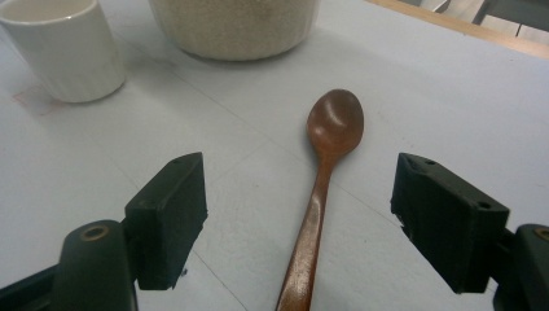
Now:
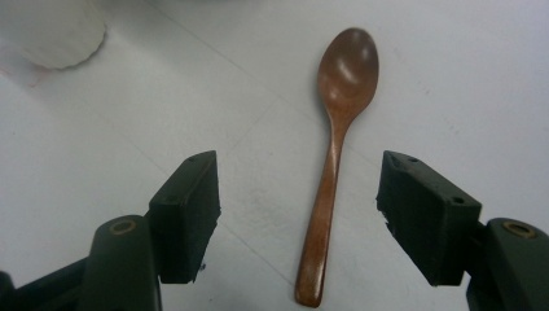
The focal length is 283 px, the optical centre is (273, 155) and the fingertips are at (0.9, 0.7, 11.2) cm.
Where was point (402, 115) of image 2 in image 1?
[389, 162]
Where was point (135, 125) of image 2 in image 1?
[126, 151]
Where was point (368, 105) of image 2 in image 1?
[355, 148]
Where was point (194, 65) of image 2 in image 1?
[195, 111]
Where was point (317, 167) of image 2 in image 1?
[303, 201]
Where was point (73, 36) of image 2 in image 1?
[95, 74]
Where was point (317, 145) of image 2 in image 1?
[304, 182]
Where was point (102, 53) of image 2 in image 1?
[116, 97]
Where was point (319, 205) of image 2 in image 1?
[304, 234]
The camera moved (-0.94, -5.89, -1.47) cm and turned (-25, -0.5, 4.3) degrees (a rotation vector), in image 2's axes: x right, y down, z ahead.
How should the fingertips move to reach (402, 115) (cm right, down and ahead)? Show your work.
Match in image 1: (389, 162)
Lens distortion: small
With the camera's turn undone = (389, 162) rotated by (25, 0.5, -4.3) degrees = (399, 21)
Disparity in y = 21 - 115 = -94 px
Pixels from centre = 21 - 155 = -134 px
Depth = (focal length × move down - pixels from centre × move ahead) / disparity = (283 × (-5.89) - (-134) × (-1.47)) / (-94) = (-1666.87 - 196.98) / (-94) = -1863.85 / (-94) = 19.8 cm
Right of the camera = (x - centre x) × depth / focal length = (402 - 273) × 19.8 / 283 = 9.0 cm
Down from the camera = (y - centre y) × depth / focal length = (115 - 155) × 19.8 / 283 = -2.8 cm
Offset = (right, down, depth) - fingertips = (9.0, -2.8, 19.8) - (0.9, 0.7, 11.2) = (8.1, -3.5, 8.6) cm
Between the fingers? no
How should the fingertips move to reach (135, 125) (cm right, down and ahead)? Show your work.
Match in image 1: (126, 151)
Lens distortion: small
With the camera's turn undone = (126, 151) rotated by (25, 0.5, -4.3) degrees = (110, 31)
Disparity in y = 31 - 125 = -94 px
Pixels from centre = 31 - 155 = -124 px
Depth = (focal length × move down - pixels from centre × move ahead) / disparity = (283 × (-5.89) - (-124) × (-1.47)) / (-94) = (-1666.87 - 182.28) / (-94) = -1849.15 / (-94) = 19.7 cm
Right of the camera = (x - centre x) × depth / focal length = (135 - 273) × 19.7 / 283 = -9.6 cm
Down from the camera = (y - centre y) × depth / focal length = (125 - 155) × 19.7 / 283 = -2.1 cm
Offset = (right, down, depth) - fingertips = (-9.6, -2.1, 19.7) - (0.9, 0.7, 11.2) = (-10.5, -2.8, 8.5) cm
Between the fingers? no
